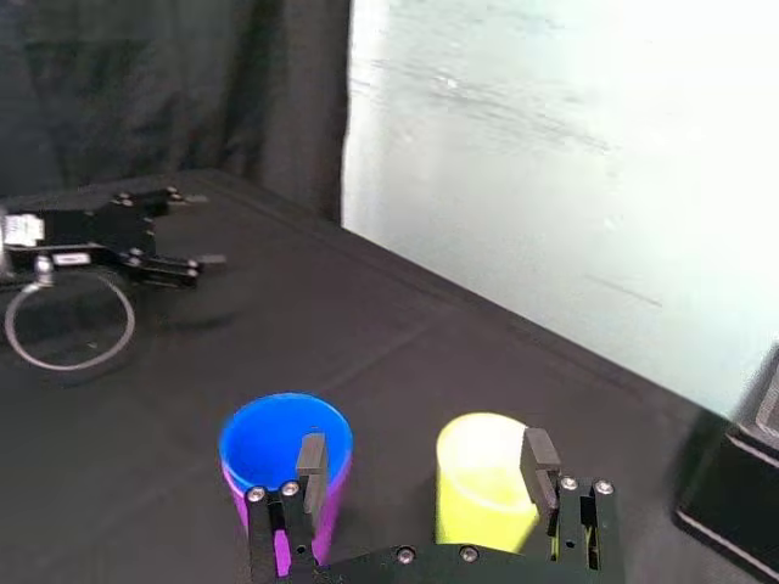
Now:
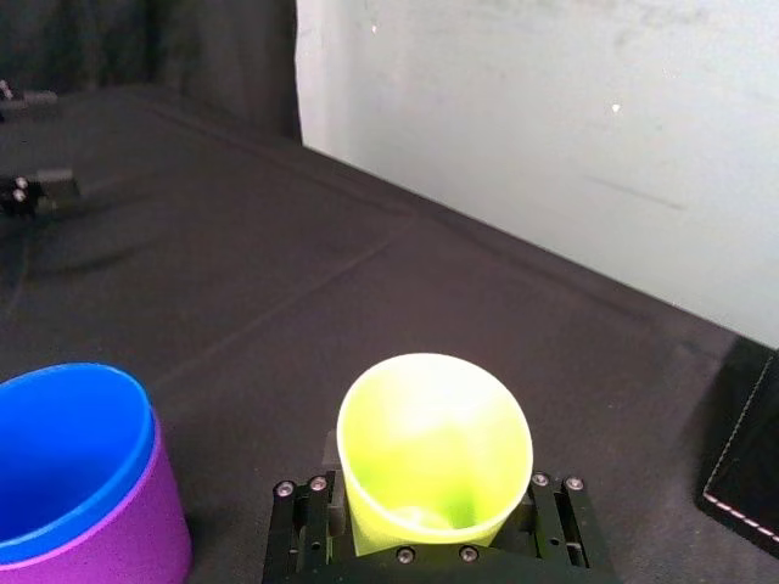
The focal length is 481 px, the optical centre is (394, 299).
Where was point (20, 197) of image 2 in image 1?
[193, 274]
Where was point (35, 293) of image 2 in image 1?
[168, 345]
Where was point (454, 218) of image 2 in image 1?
[485, 305]
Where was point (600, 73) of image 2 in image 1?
[596, 195]
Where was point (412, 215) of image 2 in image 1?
[451, 300]
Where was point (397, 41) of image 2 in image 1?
[428, 151]
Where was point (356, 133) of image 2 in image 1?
[383, 219]
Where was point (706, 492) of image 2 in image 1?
[680, 513]
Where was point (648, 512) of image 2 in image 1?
[640, 527]
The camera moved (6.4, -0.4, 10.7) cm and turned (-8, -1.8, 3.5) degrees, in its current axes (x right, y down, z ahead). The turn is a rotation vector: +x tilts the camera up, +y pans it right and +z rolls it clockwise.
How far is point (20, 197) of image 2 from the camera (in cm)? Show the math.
Same point in image 1: (193, 274)
Lens distortion: small
Corrected for the turn = (193, 274) rotated by (8, 1.8, -3.5) degrees = (204, 219)
Parallax in x = 204 - 20 = 184 px
Pixels from centre = 204 - 394 = -190 px
Depth = (focal length * move right - pixels from centre * move ahead) / parallax = (481 * 6.4 - (-190) * 10.7) / 184 = (3078.4 - (-2033)) / 184 = 5111.4 / 184 = 27.8 cm
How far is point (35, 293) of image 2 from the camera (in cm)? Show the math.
Same point in image 1: (168, 345)
Lens distortion: small
Corrected for the turn = (168, 345) rotated by (8, 1.8, -3.5) degrees = (188, 291)
Parallax in x = 188 - 35 = 153 px
Pixels from centre = 188 - 394 = -206 px
Depth = (focal length * move right - pixels from centre * move ahead) / parallax = (481 * 6.4 - (-206) * 10.7) / 153 = (3078.4 - (-2204.2)) / 153 = 5282.6 / 153 = 34.5 cm
